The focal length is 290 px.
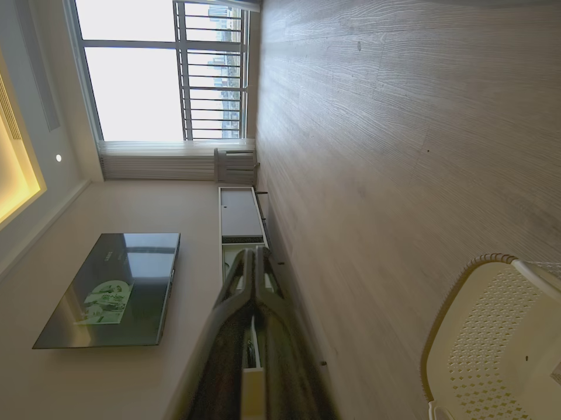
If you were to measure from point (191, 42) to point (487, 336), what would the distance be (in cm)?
403.8

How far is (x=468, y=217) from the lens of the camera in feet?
1.970

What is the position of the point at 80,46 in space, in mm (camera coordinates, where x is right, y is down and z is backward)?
(-2571, -2121, -3395)

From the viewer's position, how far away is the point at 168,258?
229.0 centimetres

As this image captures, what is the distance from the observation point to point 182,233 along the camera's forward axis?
8.961 feet

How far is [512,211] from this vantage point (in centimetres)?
51.0

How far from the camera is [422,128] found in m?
0.718

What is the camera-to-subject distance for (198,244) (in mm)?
2576

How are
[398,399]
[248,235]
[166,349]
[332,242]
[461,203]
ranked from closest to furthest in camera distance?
[461,203], [398,399], [332,242], [166,349], [248,235]

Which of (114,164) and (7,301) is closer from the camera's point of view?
(7,301)

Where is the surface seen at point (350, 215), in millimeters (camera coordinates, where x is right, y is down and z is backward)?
(264, 21, -1132)

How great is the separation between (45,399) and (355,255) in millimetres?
1781

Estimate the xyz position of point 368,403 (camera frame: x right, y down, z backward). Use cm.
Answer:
(31.2, 69.4, -104.9)

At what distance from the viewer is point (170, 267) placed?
2192 mm

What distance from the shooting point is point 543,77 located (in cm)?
44.7

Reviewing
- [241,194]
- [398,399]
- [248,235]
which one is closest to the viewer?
[398,399]

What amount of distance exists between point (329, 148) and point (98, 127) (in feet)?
12.621

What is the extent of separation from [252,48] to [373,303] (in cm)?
324.1

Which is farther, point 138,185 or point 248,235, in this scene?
point 138,185

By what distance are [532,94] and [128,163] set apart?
4.072 metres

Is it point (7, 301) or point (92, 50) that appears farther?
point (92, 50)

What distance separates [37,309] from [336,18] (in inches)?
101.28

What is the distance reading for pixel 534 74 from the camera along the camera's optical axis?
459 mm
